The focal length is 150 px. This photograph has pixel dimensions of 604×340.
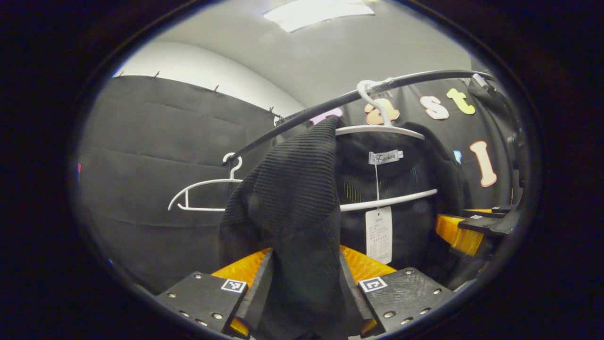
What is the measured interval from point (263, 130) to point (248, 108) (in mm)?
291

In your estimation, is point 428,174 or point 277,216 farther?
point 428,174

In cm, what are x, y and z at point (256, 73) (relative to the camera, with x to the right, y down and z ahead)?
(-75.0, -184.0, 191.1)

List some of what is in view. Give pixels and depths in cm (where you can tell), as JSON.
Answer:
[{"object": "white hanger", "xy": [387, 130]}, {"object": "white paper tag", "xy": [379, 233], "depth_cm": 14.8}, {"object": "dark curved rail", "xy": [330, 102], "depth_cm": 22.8}, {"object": "small sewn neck label", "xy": [386, 156], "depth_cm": 17.0}]

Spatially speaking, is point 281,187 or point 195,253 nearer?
point 281,187

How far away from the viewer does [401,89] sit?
74.6cm

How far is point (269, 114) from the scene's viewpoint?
140.1cm

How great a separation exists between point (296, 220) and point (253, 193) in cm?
4.6

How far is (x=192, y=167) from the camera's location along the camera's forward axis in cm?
70.4

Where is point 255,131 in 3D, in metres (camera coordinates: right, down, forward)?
(-0.386, -0.374, 1.175)

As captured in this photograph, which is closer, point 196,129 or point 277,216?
point 277,216

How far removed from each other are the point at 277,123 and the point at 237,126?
18.02 inches

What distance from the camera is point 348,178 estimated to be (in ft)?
0.558

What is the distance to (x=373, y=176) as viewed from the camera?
169 mm

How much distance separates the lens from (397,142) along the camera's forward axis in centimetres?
17.0

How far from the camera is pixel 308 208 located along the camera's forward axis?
0.335 ft

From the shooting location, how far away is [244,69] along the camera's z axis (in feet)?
5.561

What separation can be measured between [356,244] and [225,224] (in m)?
0.138
